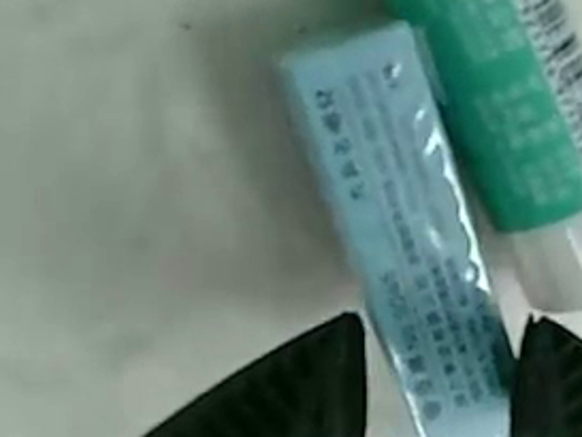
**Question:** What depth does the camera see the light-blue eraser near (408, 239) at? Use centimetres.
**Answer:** Close to 13 cm.

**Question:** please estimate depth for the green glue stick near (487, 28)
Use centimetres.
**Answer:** Estimated at 12 cm.

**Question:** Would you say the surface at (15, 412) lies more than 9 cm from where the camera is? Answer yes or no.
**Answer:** Yes

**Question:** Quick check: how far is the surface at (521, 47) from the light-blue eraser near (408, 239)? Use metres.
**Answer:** My estimate is 0.03 m.

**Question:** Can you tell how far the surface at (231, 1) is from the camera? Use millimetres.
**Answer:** 132 mm.

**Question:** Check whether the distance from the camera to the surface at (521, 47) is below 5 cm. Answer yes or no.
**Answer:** No

